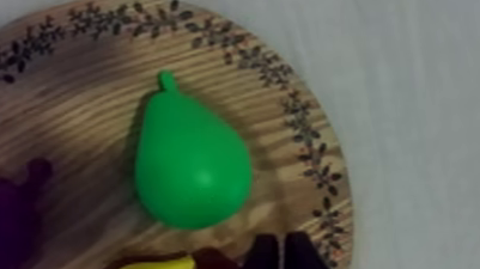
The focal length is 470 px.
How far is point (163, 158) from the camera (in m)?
0.258
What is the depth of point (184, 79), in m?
0.308
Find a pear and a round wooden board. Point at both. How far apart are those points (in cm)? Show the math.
Pear: pixel (193, 156), depth: about 25.7 cm
Round wooden board: pixel (38, 97), depth: about 26.8 cm
Difference in the image plane: about 11.3 cm
Depth difference = 26.8 - 25.7 = 1.1 cm
Distance = sqrt(difference in the image plane^2 + depth difference^2) = sqrt(11.3^2 + 1.1^2) = 11.4 cm
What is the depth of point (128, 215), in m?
0.301
